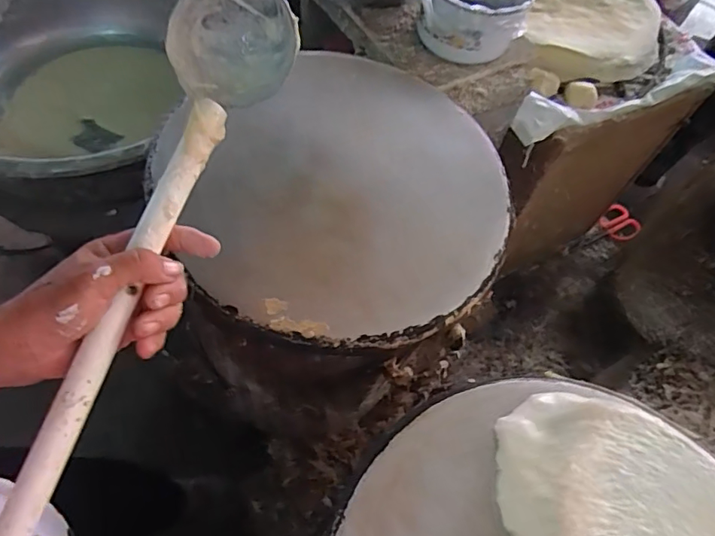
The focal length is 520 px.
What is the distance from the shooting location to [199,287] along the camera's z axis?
19.04 inches

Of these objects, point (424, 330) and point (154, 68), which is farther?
point (154, 68)

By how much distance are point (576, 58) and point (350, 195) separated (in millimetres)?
594

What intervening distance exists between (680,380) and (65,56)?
1.32 meters

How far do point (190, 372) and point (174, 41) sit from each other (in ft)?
2.67

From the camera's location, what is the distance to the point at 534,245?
4.070 feet

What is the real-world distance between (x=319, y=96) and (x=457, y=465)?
428 mm

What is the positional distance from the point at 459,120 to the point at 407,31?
0.24 meters

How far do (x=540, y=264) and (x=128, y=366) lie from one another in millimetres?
1005

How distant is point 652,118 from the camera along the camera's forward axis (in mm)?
979

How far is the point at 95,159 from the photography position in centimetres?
71.5

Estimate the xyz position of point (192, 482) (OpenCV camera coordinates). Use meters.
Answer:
(-0.365, 0.473, 1.106)

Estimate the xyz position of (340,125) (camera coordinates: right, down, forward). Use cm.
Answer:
(-2.1, -16.1, 59.7)

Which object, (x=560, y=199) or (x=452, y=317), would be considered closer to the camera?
(x=452, y=317)

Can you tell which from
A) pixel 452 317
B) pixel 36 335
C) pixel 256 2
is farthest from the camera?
pixel 452 317

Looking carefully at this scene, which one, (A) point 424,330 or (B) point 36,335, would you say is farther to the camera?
(A) point 424,330

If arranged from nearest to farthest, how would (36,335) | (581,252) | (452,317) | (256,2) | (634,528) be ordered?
(36,335) < (256,2) < (634,528) < (452,317) < (581,252)

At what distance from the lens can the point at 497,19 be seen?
70.1 centimetres

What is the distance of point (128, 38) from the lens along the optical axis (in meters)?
1.07

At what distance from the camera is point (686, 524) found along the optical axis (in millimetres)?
437

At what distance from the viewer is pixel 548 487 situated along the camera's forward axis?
417 millimetres

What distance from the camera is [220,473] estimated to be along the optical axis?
112.1cm

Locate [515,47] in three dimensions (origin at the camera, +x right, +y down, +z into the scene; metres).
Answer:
(0.231, -0.324, 0.800)
